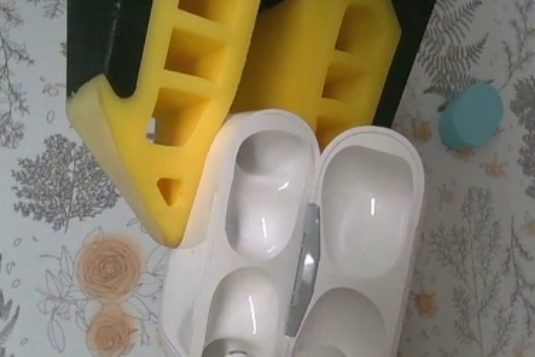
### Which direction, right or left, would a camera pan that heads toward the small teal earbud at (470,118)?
Right

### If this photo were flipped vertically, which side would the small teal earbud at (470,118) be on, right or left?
Right

